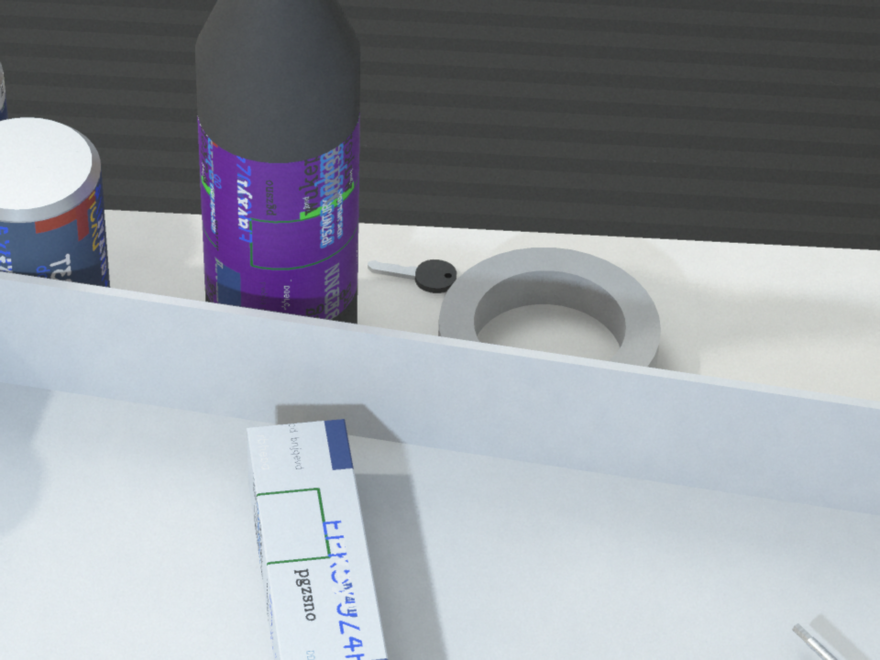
What's the camera depth reading for the key at pixel (423, 274)?
a. 6.30 m
b. 1.45 m
c. 3.02 m
d. 0.69 m
b

What's the camera depth reading for pixel (696, 544)?
a. 0.67 m
b. 1.32 m
c. 0.34 m
d. 0.17 m
b

What's the camera depth reading for pixel (671, 636)?
a. 1.28 m
b. 2.42 m
c. 0.68 m
d. 0.36 m
a

What's the camera depth reading for pixel (131, 205)?
a. 11.88 m
b. 24.72 m
c. 2.75 m
d. 5.71 m
c

What's the camera depth reading for pixel (837, 443)?
a. 1.31 m
b. 0.60 m
c. 6.30 m
d. 2.87 m
a

What's the camera depth reading for pixel (806, 262)?
a. 0.72 m
b. 1.03 m
c. 2.10 m
d. 1.47 m
d

Depth reading at pixel (629, 322)?
a. 2.74 m
b. 1.40 m
b

